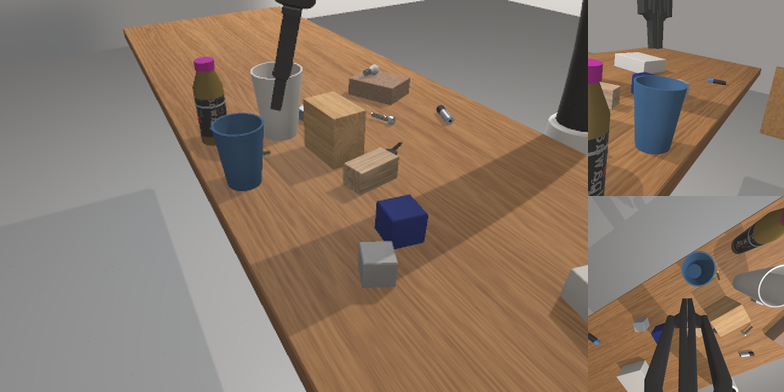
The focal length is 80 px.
Measured from the camera, the block seen at <726, 315> is 8in away.
Measured from the camera, the bolt seen at <718, 275> is 10in away.
Measured from the camera, the cup seen at <698, 268> is 10in away.
